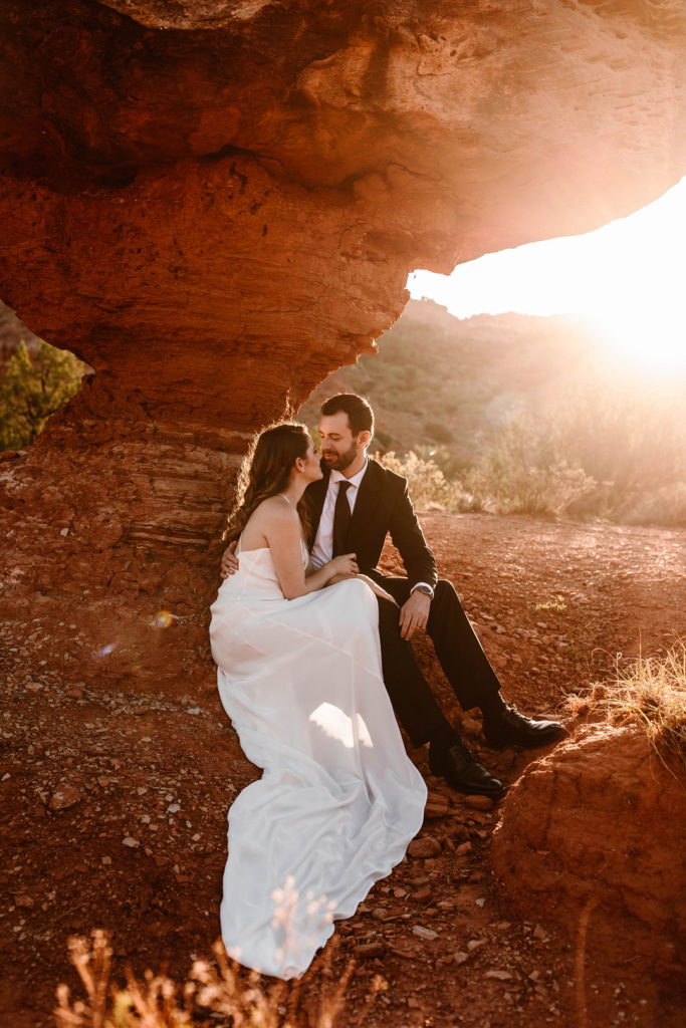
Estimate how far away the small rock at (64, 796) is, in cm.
295.3
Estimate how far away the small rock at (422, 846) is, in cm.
310.5
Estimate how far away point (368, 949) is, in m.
2.514
